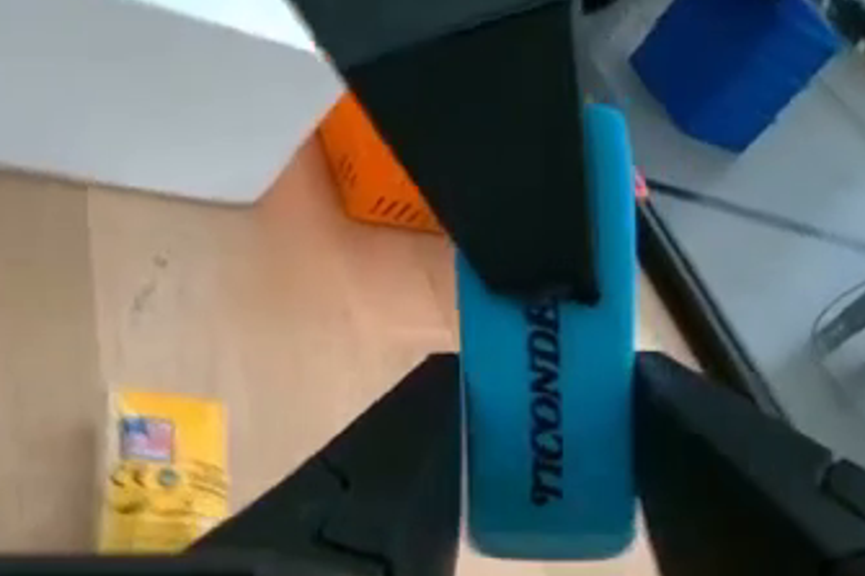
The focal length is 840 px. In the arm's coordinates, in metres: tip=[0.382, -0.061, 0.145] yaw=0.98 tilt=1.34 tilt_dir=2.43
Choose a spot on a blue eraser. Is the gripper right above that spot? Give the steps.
Blue eraser: at (548, 352)
Where the gripper would land: (545, 381)
Error right in the image ≈ -0.007 m
Error up in the image ≈ -0.008 m, after correcting for the viewing angle (in raw pixels, the point is above the landing spot)
Image right, in the arm's axes = (cos(yaw), sin(yaw)) = (cos(0.98), sin(0.98)) = (0.557, 0.830)
Image up, in the arm's axes = (-sin(yaw), cos(yaw)) = (-0.830, 0.557)
Move = error right * image right + error up * image up = -0.007 * (0.557, 0.830) + (-0.008) * (-0.830, 0.557) = (0.003, -0.010) m
Goal = tip + move = (0.382, -0.061) + (0.003, -0.010) = (0.385, -0.071) m
Length of the move = sqrt(0.003^2 + (-0.010)^2) = 0.010 m
Lined up (within 0.02 m)? 0.010 < 0.02, so yes
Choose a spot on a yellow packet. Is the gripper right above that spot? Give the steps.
Yellow packet: at (169, 440)
Where the gripper would land: (545, 381)
Error right in the image ≈ -0.033 m
Error up in the image ≈ 0.073 m, after correcting for the viewing angle (in raw pixels, the point is below the landing spot)
Image right, in the arm's axes = (cos(yaw), sin(yaw)) = (cos(0.98), sin(0.98)) = (0.557, 0.830)
Image up, in the arm's axes = (-sin(yaw), cos(yaw)) = (-0.830, 0.557)
Move = error right * image right + error up * image up = -0.033 * (0.557, 0.830) + 0.073 * (-0.830, 0.557) = (-0.079, 0.013) m
Goal = tip + move = (0.382, -0.061) + (-0.079, 0.013) = (0.303, -0.048) m
Length of the move = sqrt((-0.079)^2 + 0.013^2) = 0.080 m
Lined up (within 0.02 m)? 0.080 >= 0.02, so no
